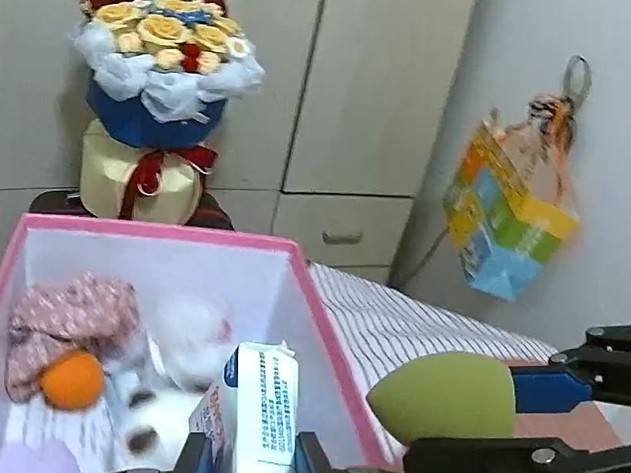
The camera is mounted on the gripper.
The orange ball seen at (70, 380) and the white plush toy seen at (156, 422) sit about 3 inches from each other.
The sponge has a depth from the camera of 7 inches.
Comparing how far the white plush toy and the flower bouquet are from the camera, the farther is the flower bouquet.
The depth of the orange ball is 14 inches.
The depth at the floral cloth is 15 inches.
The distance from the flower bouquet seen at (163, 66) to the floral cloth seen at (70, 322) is 17 inches.
